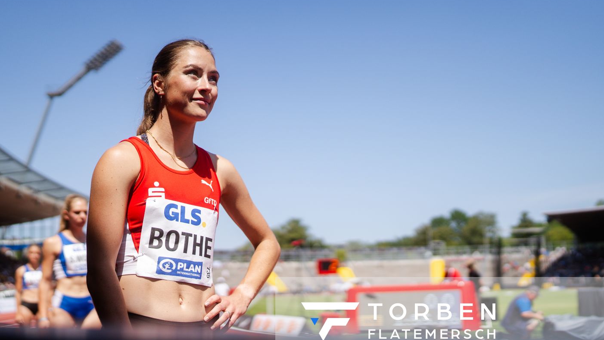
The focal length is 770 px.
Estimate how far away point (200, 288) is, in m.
1.846
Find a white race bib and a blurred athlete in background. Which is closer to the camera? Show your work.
White race bib: at (177, 241), depth ≈ 179.7 cm
Blurred athlete in background: at (66, 272), depth ≈ 418.7 cm
Comparison: 179.7 < 418.7
Closer: white race bib
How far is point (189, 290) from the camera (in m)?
1.814
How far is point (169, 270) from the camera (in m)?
1.780
